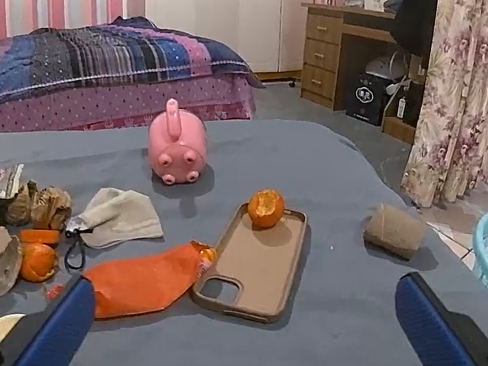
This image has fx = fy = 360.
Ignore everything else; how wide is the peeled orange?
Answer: 38 mm
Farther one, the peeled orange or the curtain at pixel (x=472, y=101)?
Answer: the curtain
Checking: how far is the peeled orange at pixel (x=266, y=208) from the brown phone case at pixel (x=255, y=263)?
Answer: 59 mm
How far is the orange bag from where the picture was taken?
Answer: 268 mm
